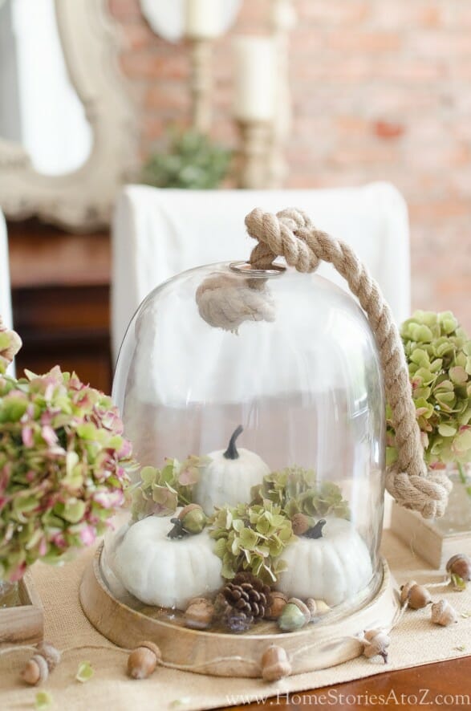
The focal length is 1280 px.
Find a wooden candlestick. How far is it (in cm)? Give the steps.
Pixel: (200, 83)
Edges: (200, 38), (201, 132)
Size in the image = √((201 − 200)² + (132 − 38)²) = 94 px
Actual size ≈ 18.7 cm
Depth = focal length × actual size / size in the image = 1280 × 18.7 / 94 = 254.6 cm
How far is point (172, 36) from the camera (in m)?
2.638
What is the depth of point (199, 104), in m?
2.580
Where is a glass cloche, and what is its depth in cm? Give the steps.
Pixel: (249, 453)
Edges: (245, 633), (252, 270)
Size in the image = √((252 − 245)² + (633 − 270)²) = 363 px
Actual size ≈ 30.4 cm
Depth = focal length × actual size / size in the image = 1280 × 30.4 / 363 = 107.2 cm
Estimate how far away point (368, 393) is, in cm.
109.4
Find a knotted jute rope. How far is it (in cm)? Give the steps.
Pixel: (387, 339)
Edges: (289, 211), (445, 507)
Size in the image = √((445 − 289)² + (507 − 211)²) = 335 px
Actual size ≈ 27.3 cm
Depth = focal length × actual size / size in the image = 1280 × 27.3 / 335 = 104.3 cm
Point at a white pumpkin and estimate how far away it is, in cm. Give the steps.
Pixel: (166, 564)
Edges: (115, 550), (221, 579)
Size in the image = √((221 − 115)² + (579 − 550)²) = 110 px
Actual size ≈ 8.5 cm
Depth = focal length × actual size / size in the image = 1280 × 8.5 / 110 = 98.9 cm
